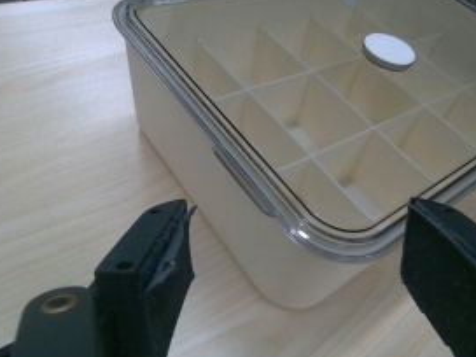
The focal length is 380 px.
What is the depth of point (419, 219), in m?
0.09
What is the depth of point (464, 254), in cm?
7.4
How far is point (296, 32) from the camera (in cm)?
32.1
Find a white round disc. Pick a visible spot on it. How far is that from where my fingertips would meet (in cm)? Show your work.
Where the fingertips would meet: at (293, 226), depth ≈ 11.4 cm
White round disc: at (389, 49), depth ≈ 24.7 cm
Ahead = object depth - fingertip depth = 24.7 - 11.4 = 13.3 cm
Right of the fingertips ≈ 7.4 cm
Down from the fingertips ≈ -10.6 cm
Straight-line distance = sqrt(ahead^2 + right^2 + down^2) = sqrt(13.3^2 + 7.4^2 + (-10.6)^2) = 18.5 cm
